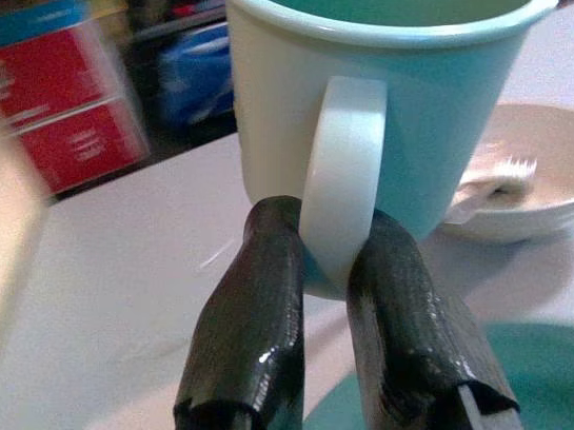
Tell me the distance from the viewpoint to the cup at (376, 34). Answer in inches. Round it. About 3 inches.
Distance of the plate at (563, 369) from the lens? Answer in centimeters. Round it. About 19 centimeters from the camera.
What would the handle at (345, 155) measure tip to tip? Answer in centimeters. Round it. Estimated 4 centimeters.
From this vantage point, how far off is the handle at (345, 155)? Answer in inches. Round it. 3 inches, roughly.
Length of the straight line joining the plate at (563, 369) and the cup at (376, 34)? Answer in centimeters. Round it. Just about 19 centimeters.
